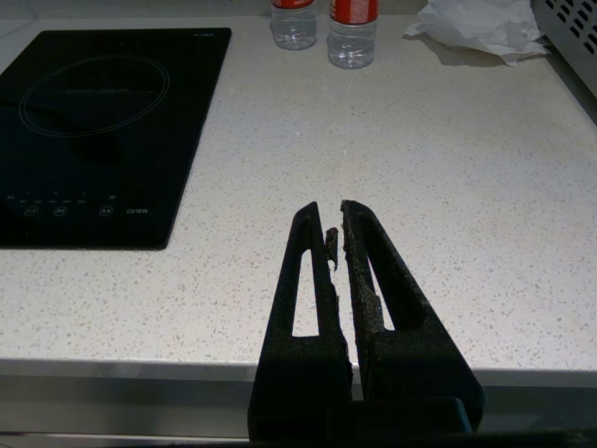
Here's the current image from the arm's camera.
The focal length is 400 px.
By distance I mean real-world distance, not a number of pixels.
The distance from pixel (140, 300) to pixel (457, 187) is 307mm.
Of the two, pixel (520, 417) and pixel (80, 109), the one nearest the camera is pixel (520, 417).
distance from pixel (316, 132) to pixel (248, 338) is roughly 249mm
